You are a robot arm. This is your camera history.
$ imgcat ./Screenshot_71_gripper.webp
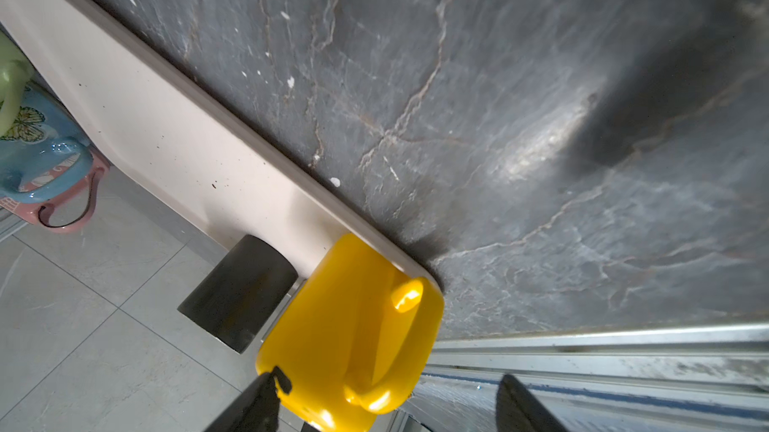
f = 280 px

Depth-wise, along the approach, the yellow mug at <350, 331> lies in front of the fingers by 5.5 cm.
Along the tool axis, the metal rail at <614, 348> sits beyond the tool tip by 4.3 cm.
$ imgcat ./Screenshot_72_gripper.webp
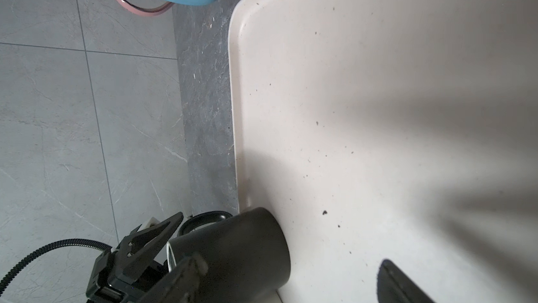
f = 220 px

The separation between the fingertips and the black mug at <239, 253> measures 11.2 cm.
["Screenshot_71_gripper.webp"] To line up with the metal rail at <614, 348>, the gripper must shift right.
